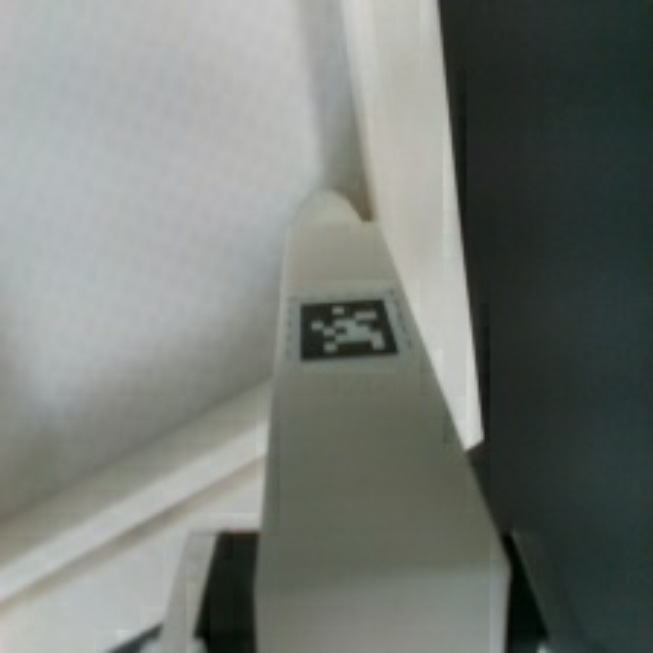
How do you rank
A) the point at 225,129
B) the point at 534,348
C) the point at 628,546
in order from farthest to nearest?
the point at 628,546, the point at 534,348, the point at 225,129

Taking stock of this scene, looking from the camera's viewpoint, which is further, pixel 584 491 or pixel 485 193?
pixel 584 491

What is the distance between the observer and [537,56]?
0.180 meters

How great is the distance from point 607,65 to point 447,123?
3.12 inches

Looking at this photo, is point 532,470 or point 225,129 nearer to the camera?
point 225,129

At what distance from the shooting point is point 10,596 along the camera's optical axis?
0.172 metres

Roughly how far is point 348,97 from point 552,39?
0.264ft

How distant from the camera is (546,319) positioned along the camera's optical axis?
0.650 feet

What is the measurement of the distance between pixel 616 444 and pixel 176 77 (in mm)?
208

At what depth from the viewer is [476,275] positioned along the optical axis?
0.192m

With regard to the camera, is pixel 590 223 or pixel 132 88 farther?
pixel 590 223

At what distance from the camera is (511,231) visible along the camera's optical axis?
190 millimetres

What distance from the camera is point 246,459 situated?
0.550 feet

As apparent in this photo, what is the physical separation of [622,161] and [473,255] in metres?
0.064

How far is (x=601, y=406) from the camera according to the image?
20.7cm

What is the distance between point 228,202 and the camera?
17.7cm

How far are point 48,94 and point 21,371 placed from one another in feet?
0.204

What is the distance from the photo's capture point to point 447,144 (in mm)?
155

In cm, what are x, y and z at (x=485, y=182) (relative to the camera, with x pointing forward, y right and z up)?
(18.6, 6.2, 3.2)

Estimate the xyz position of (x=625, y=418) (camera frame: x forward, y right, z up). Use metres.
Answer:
(0.209, 0.133, -0.025)

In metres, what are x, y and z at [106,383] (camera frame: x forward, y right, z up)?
(0.185, -0.090, -0.014)

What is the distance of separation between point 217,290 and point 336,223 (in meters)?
0.052

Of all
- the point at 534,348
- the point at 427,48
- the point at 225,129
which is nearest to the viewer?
the point at 427,48
